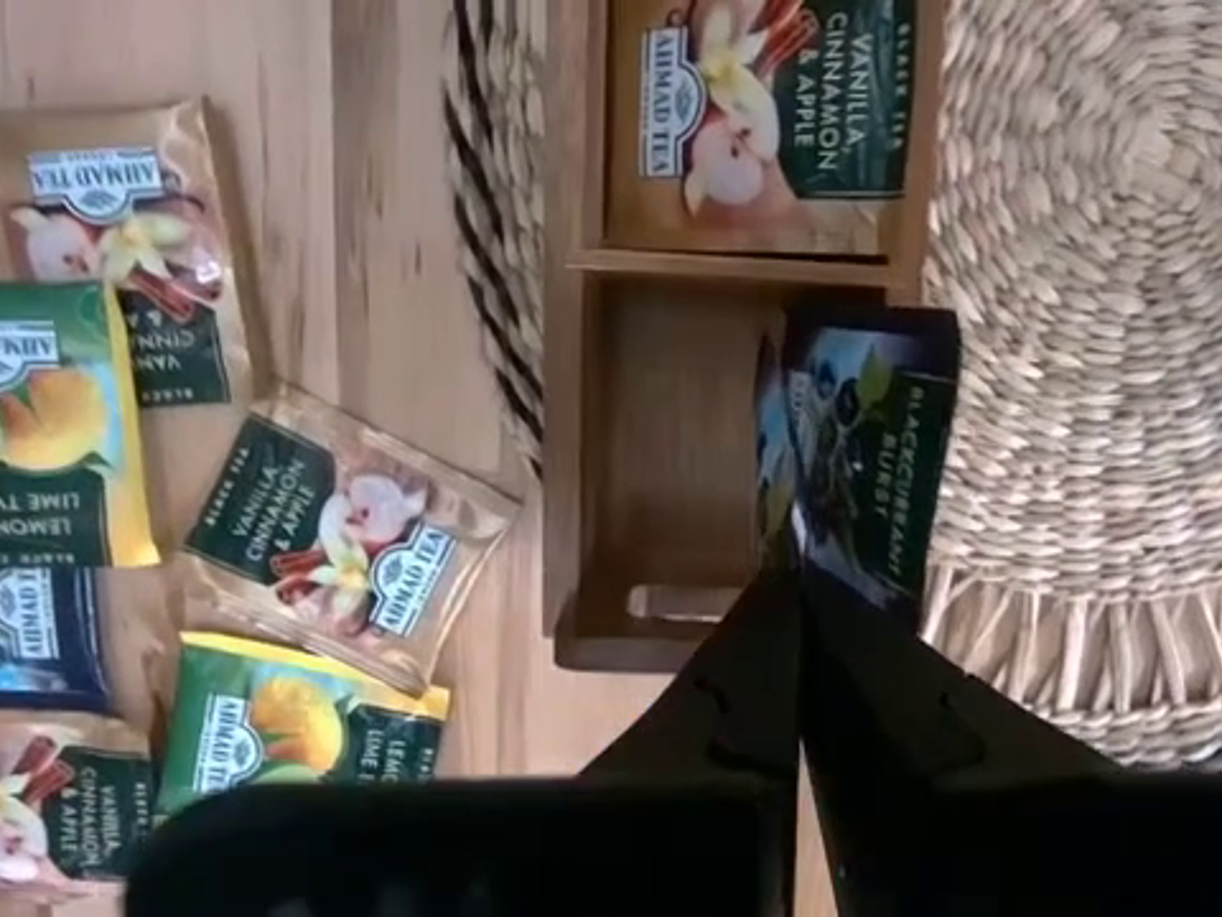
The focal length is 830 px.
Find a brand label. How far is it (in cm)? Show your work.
Location: (87, 179)
Opposite edges: (31, 185), (161, 185)
Span in pixels = 161 − 31 = 130 px
Real span ≈ 3.3 cm
Distance = focal length × real span ÷ span in pixels = 830 × 3.3 ÷ 130 = 21.1 cm
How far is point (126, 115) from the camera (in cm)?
20.4
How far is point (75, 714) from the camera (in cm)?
23.1
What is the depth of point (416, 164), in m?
0.21
